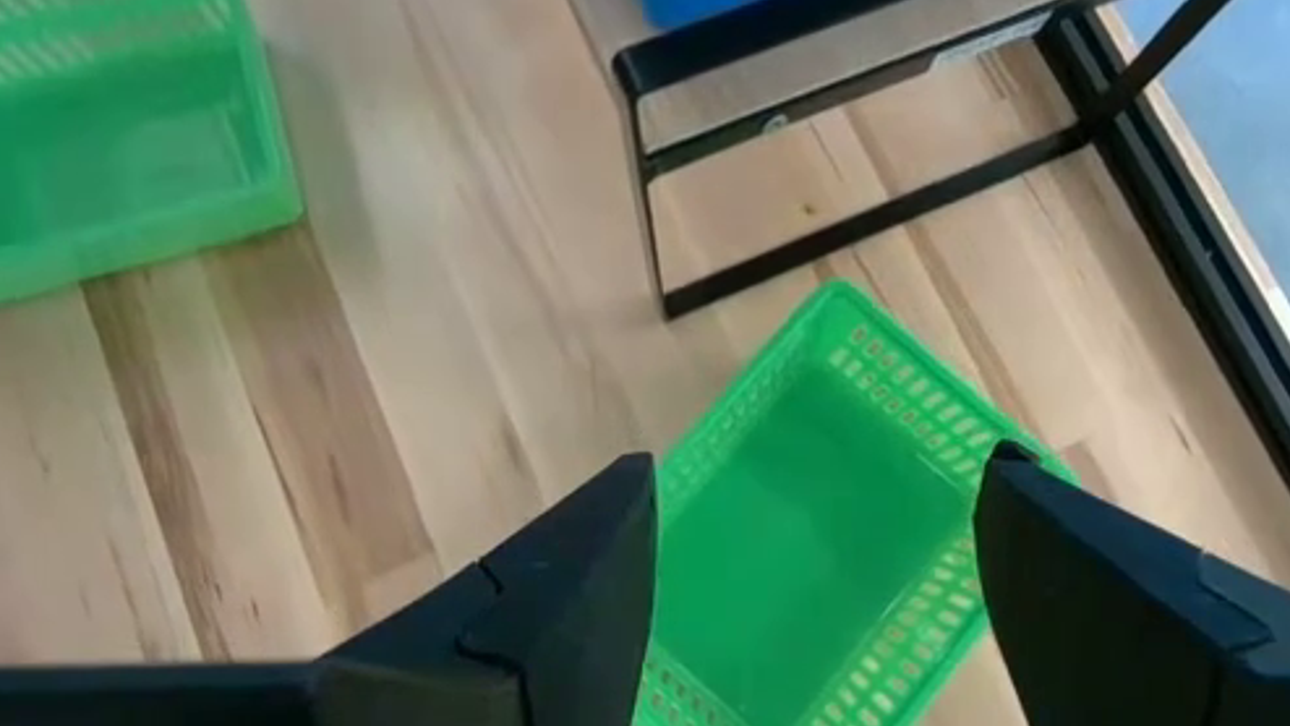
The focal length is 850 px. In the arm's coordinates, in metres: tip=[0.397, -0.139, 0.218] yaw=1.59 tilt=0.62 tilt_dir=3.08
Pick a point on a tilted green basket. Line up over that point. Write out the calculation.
Tilted green basket: at (802, 534)
Where the gripper would land: (739, 540)
Gap right in the picture ≈ 0.024 m
Gap up in the picture ≈ 0.003 m
Picture right, in the arm's axes = (cos(yaw), sin(yaw)) = (cos(1.59), sin(1.59)) = (-0.019, 1.000)
Picture up, in the arm's axes = (-sin(yaw), cos(yaw)) = (-1.000, -0.019)
Move = gap right × picture right + gap up × picture up = 0.024 × (-0.019, 1.000) + 0.003 × (-1.000, -0.019) = (-0.003, 0.024) m
New position = tip + move = (0.397, -0.139) + (-0.003, 0.024) = (0.394, -0.115) m
Distance to move = √((-0.003)² + 0.024²) = 0.024 m
Lined up before the move (within 0.02 m)? 0.024 ≥ 0.02, so no
